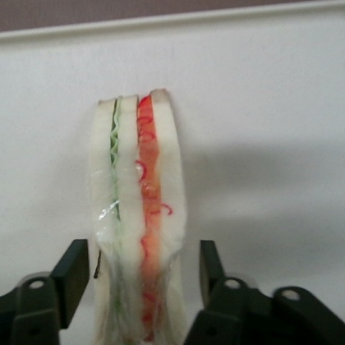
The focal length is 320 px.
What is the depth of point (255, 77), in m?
0.214
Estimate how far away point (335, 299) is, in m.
0.237
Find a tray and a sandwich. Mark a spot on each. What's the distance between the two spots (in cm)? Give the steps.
Tray: at (298, 115), depth ≈ 21.8 cm
Sandwich: at (138, 189), depth ≈ 15.7 cm
Offset across the image ≈ 11.3 cm
Depth offset = 21.8 − 15.7 = 6.1 cm
Straight-line distance = √(offset across the image² + depth offset²) = √(11.3² + 6.1²) = 12.8 cm
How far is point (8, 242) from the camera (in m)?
0.224
